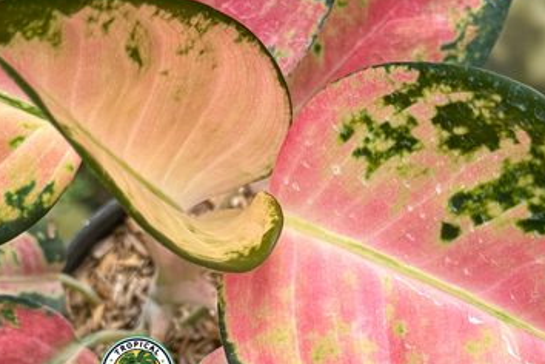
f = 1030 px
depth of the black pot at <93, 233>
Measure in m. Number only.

0.453

